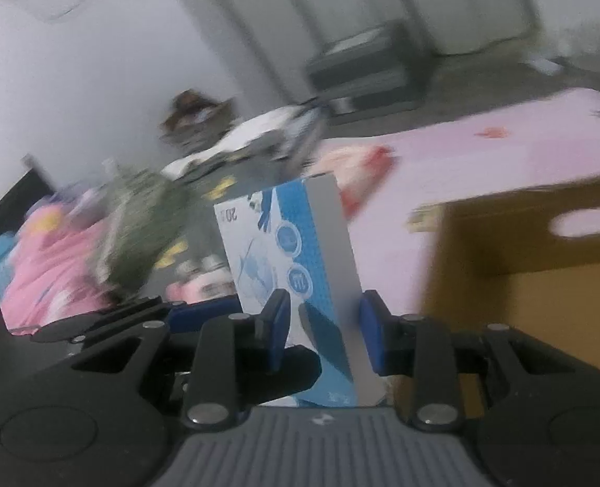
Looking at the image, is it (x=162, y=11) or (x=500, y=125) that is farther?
(x=162, y=11)

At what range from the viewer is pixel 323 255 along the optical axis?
0.12 metres

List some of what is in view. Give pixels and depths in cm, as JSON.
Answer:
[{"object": "carton", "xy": [578, 307], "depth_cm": 28.7}]

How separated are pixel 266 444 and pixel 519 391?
0.149 feet

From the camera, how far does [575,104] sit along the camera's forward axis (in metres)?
0.48

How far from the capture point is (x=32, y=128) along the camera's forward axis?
2202mm

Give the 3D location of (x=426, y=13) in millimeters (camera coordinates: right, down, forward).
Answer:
(727, -1352, 1917)

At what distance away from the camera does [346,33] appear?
227.2 cm

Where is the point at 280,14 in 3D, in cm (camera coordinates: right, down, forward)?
(-15.5, -159.1, 239.1)

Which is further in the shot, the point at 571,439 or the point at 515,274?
the point at 515,274

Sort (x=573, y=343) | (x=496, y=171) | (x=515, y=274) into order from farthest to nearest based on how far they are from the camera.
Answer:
(x=496, y=171) > (x=515, y=274) > (x=573, y=343)

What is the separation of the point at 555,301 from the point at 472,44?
2.17 m

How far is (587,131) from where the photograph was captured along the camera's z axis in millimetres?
428

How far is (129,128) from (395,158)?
2630 mm

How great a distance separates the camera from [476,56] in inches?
74.47

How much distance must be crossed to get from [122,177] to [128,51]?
7.183ft

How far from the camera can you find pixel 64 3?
213.4 cm

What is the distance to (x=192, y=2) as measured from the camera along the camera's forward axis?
245.5 centimetres
